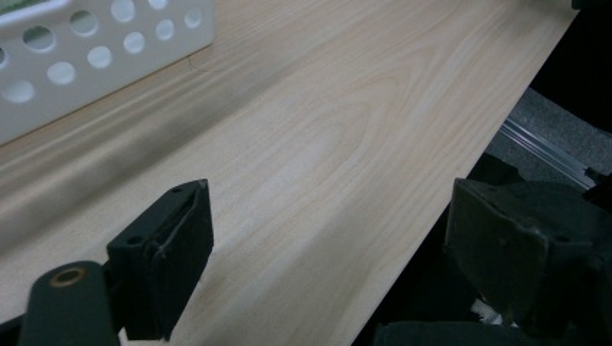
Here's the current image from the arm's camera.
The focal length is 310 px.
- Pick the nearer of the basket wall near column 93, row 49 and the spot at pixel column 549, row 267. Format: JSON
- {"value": "spot at pixel column 549, row 267"}
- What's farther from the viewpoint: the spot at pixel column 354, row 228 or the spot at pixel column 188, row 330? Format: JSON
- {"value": "spot at pixel column 354, row 228"}
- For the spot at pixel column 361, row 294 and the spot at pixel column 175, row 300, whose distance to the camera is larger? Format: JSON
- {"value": "spot at pixel column 361, row 294"}
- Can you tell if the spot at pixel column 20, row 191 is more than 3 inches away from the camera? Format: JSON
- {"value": true}
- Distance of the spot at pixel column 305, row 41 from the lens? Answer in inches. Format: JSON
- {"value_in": 7.3}
